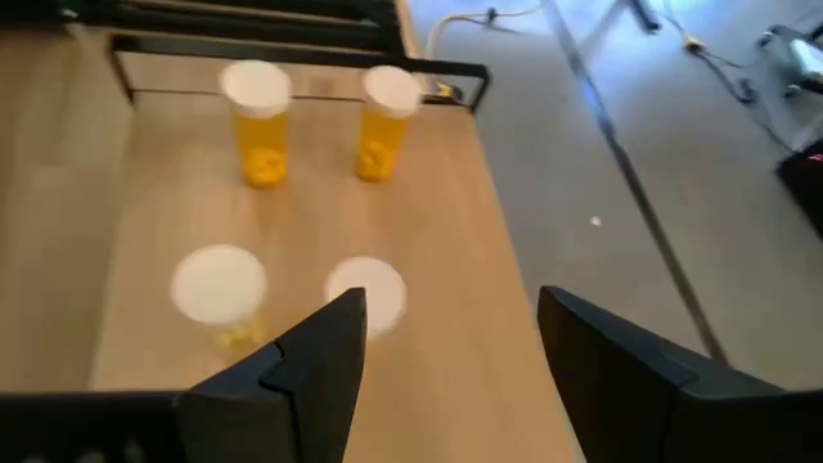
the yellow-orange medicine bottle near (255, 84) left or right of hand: left
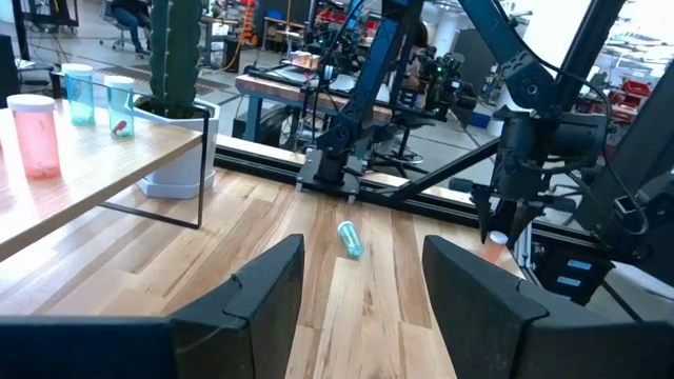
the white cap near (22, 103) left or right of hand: left
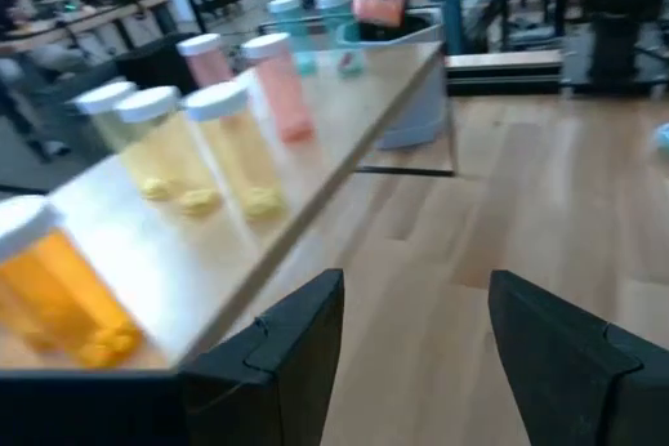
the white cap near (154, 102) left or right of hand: left
